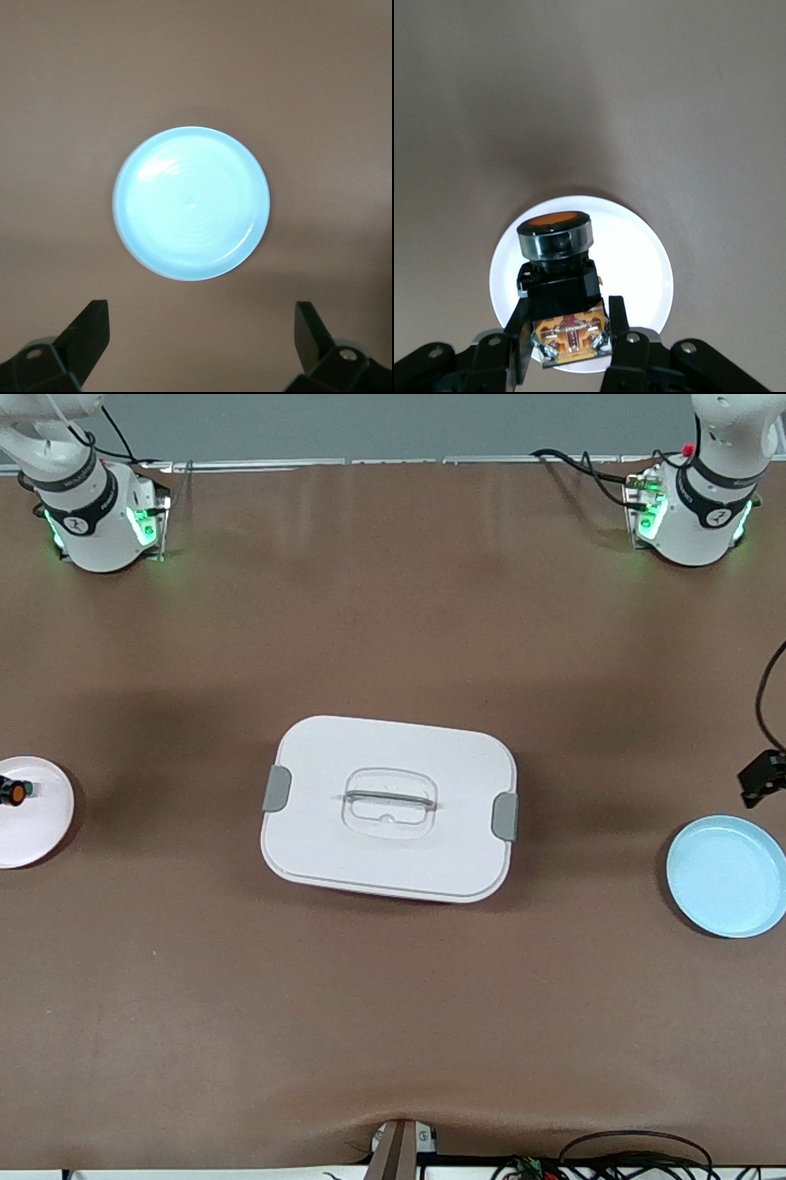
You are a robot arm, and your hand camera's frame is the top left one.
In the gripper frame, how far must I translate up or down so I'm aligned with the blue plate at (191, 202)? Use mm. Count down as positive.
-37
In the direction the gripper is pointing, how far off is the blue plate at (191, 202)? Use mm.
235
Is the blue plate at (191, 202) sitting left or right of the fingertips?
left
